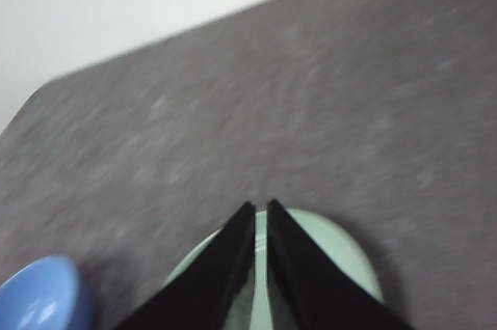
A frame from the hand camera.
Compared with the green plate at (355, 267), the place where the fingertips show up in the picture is higher.
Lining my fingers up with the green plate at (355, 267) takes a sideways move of 6.8 centimetres to the right.
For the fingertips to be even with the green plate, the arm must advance 16.7 centimetres.
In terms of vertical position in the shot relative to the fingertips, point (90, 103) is further up.
